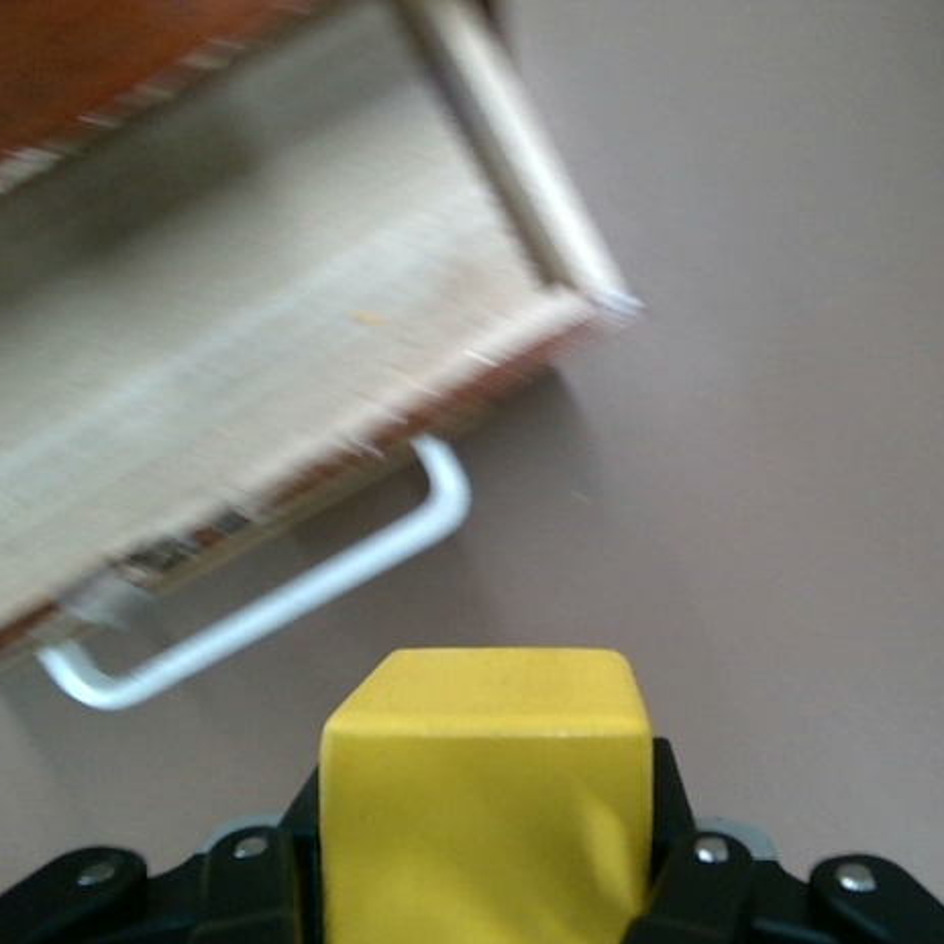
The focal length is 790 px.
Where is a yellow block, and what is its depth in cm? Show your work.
Location: (484, 773)
Endpoints: (321, 813), (649, 813)
Size in the image = 649 − 321 = 328 px
Actual size ≈ 4.8 cm
Distance = focal length × actual size ÷ size in the image = 790 × 4.8 ÷ 328 = 11.6 cm
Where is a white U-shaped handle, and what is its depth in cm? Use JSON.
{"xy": [102, 692], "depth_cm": 28.7}
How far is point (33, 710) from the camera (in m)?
0.436
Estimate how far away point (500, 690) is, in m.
0.131
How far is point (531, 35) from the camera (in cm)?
40.9
